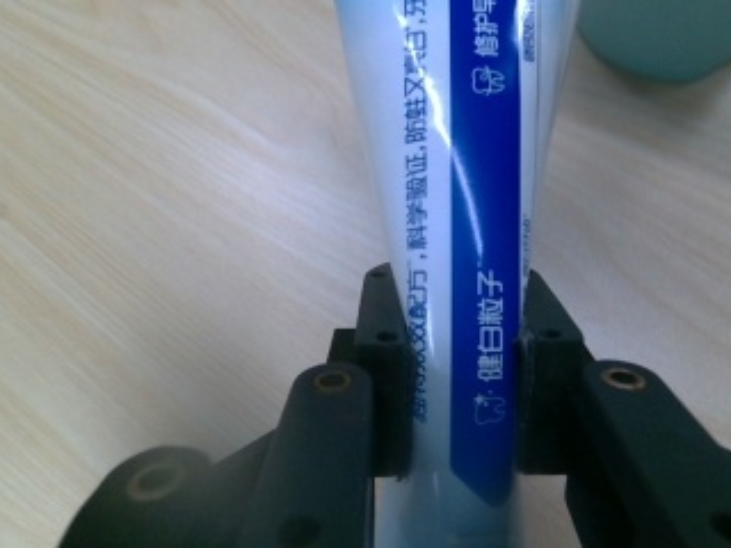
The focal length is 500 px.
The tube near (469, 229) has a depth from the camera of eight centimetres.
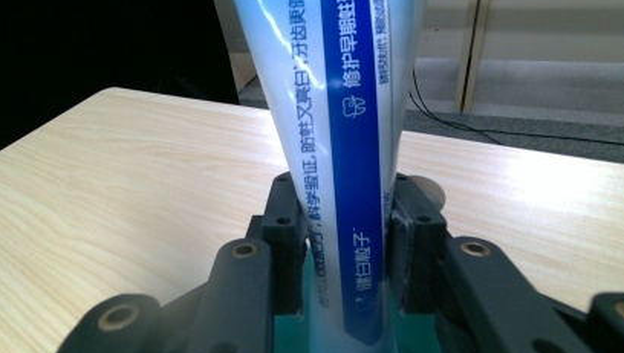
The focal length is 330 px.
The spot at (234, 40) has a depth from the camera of one hundred sixty-three centimetres.
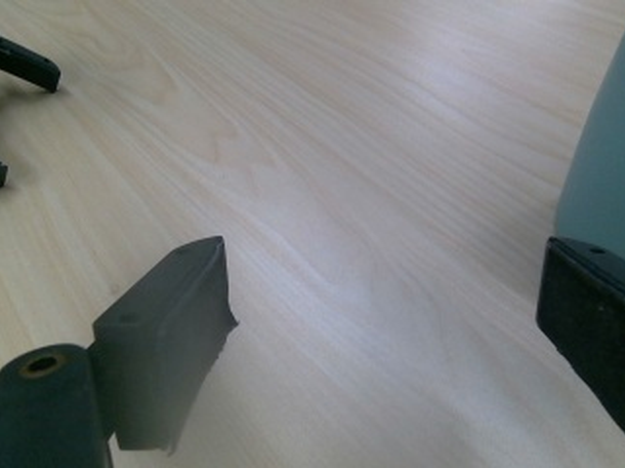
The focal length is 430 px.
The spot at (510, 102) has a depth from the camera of twenty-six centimetres.
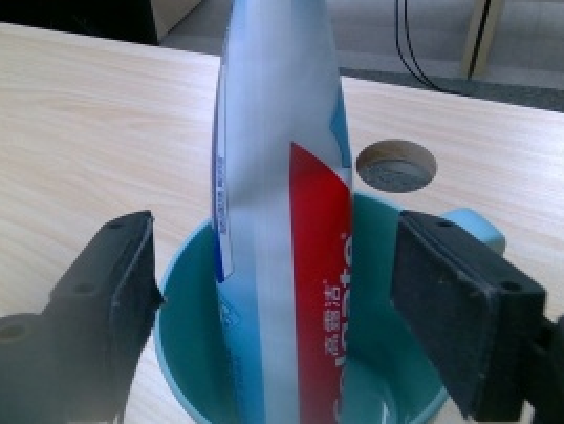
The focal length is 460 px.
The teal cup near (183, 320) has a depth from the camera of fourteen centimetres.
